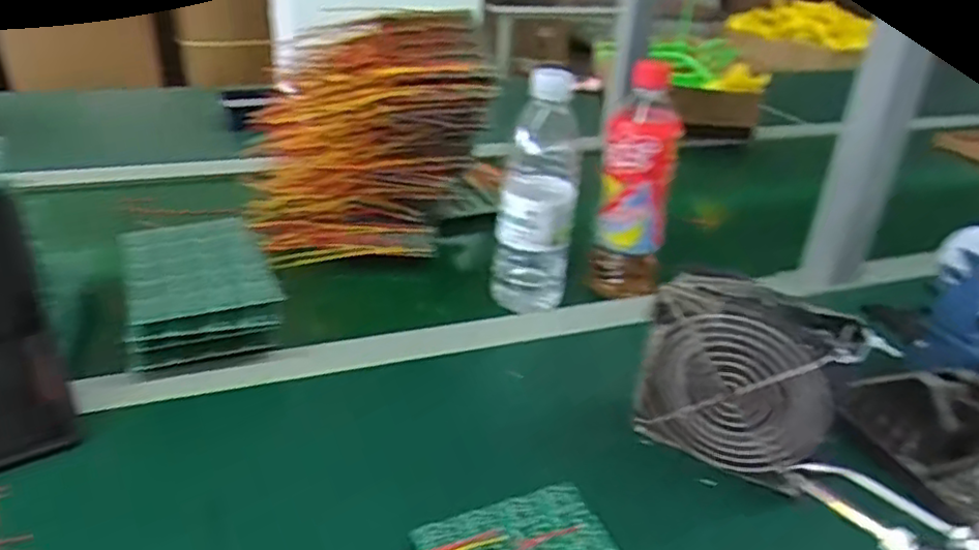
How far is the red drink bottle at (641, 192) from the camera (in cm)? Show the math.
Endpoints: (657, 60), (613, 298)
Real size ≈ 22.2 cm
Apparent size = √((657 − 613)² + (298 − 60)²) = 242 px
Focal length ≈ 710 px
Depth = focal length × real size ÷ apparent size = 710 × 22.2 ÷ 242 = 65.1 cm
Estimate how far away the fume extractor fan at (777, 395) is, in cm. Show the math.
Endpoints: (675, 275), (898, 357)
Real size ≈ 15.4 cm
Apparent size = √((898 − 675)² + (357 − 275)²) = 238 px
Depth = focal length × real size ÷ apparent size = 710 × 15.4 ÷ 238 = 45.9 cm
